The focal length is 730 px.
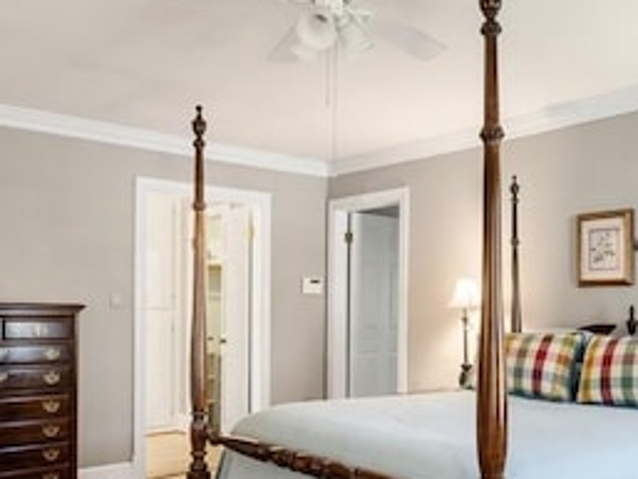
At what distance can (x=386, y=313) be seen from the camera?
6.18 meters

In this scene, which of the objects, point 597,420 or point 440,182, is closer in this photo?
point 597,420

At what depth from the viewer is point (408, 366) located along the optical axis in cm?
519

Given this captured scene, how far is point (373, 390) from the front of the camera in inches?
240

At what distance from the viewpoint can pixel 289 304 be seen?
5774mm

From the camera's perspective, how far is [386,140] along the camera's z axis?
5200mm

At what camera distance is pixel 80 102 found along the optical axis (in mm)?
4506

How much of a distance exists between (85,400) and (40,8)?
2.61m

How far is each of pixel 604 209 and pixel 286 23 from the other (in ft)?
6.72

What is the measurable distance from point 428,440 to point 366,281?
3.92 meters

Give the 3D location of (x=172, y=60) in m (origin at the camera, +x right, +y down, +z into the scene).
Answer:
(-0.68, -0.83, 3.69)

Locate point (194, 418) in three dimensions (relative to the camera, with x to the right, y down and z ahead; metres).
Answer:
(-0.50, 0.74, 2.97)

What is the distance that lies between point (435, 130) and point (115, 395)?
9.06 feet

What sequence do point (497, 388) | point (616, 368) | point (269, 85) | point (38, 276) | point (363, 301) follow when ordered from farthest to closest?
point (363, 301) → point (38, 276) → point (269, 85) → point (616, 368) → point (497, 388)

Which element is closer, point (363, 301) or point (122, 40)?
point (122, 40)

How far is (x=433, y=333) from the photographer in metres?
5.02

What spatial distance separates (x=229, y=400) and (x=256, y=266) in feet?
3.66

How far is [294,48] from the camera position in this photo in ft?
8.84

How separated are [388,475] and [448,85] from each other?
244cm

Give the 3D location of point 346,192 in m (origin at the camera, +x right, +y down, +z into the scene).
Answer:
(0.24, -0.35, 5.88)

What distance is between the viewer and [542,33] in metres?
3.19

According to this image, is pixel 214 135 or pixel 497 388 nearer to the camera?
pixel 497 388

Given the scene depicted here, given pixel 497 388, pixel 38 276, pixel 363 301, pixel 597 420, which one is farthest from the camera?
pixel 363 301
